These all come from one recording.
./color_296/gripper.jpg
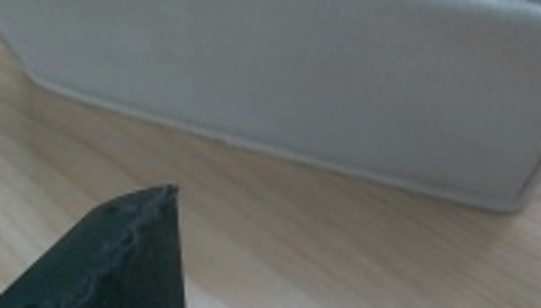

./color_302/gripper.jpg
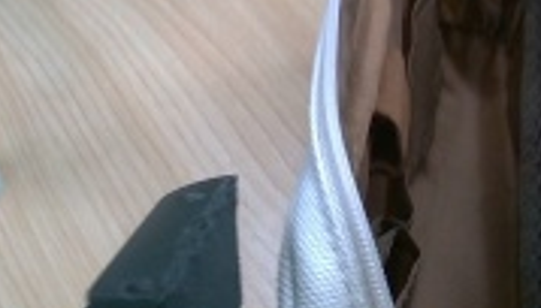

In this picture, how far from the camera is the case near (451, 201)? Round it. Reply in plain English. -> From where the picture was taken, the case near (451, 201) is about 9 inches away.
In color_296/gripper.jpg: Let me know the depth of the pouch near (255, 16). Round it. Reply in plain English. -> The camera is separated from the pouch near (255, 16) by 8 inches.
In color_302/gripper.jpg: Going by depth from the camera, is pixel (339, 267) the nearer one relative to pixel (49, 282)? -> yes
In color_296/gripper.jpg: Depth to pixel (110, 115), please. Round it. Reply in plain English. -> Pixel (110, 115) sits 11 inches from the camera.
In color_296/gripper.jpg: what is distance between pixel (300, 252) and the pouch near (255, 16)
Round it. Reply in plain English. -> distance from pixel (300, 252) to the pouch near (255, 16) is roughly 3 inches
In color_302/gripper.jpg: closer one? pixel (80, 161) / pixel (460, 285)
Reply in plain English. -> For pixel (80, 161) versus pixel (460, 285), closer to the camera is pixel (460, 285).
